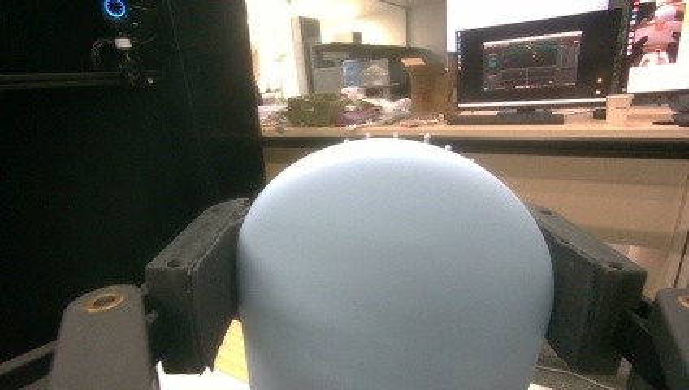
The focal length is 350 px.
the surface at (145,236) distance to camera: 124 centimeters
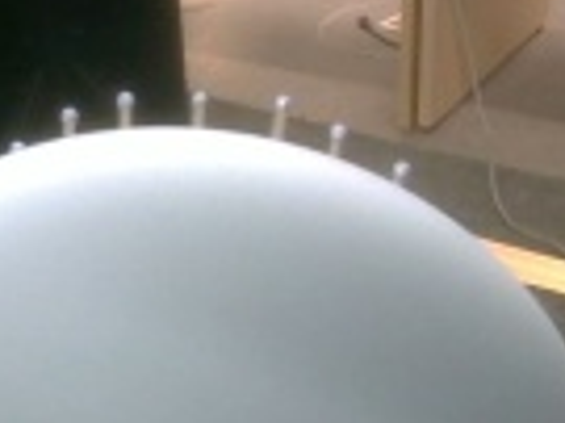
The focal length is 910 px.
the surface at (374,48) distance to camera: 232 centimeters
